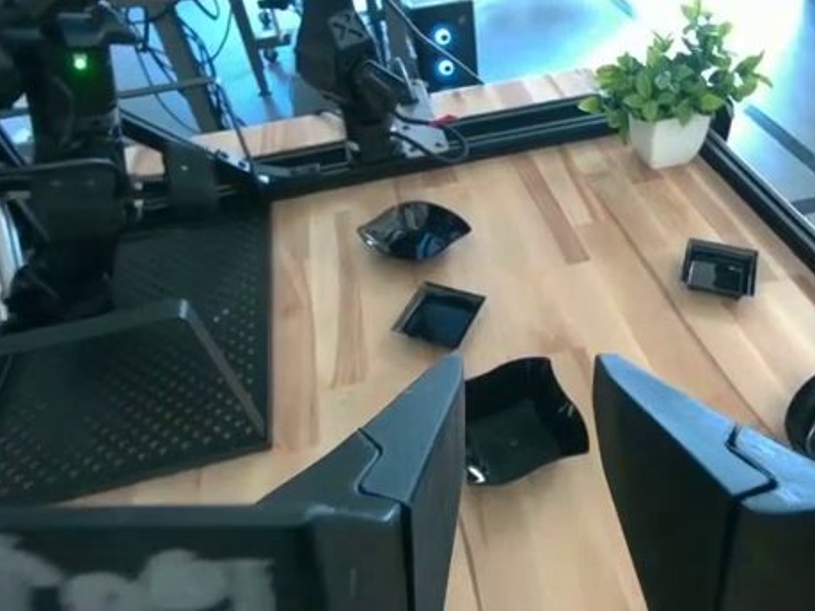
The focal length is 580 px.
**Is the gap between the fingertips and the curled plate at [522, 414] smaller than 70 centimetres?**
yes

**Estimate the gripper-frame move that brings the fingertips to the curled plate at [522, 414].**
1.5 centimetres right, 18.6 centimetres down and 27.6 centimetres forward

